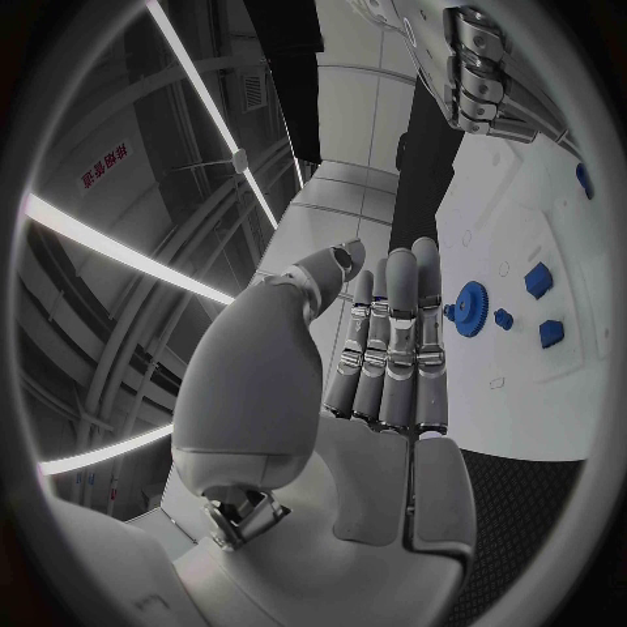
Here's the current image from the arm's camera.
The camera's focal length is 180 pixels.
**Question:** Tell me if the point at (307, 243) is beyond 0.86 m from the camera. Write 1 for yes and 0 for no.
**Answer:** 1

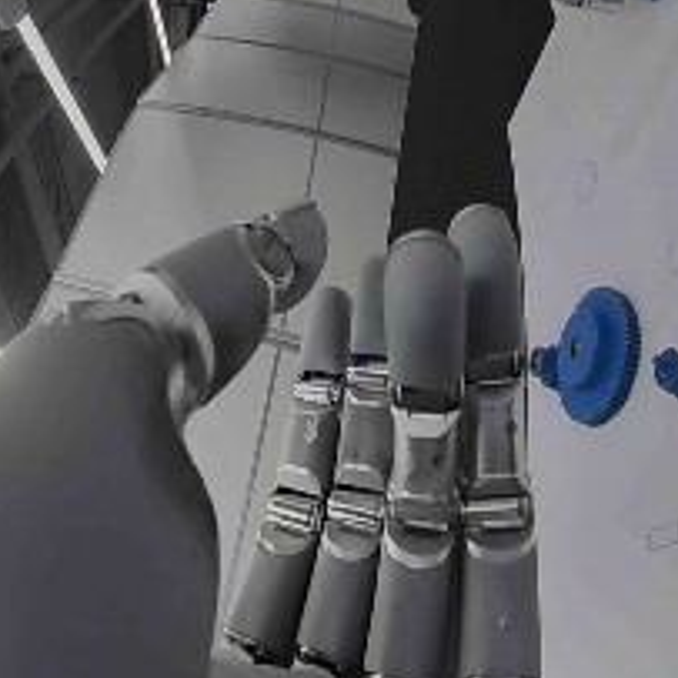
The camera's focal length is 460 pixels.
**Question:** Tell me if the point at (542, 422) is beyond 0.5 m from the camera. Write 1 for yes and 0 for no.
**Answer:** 0

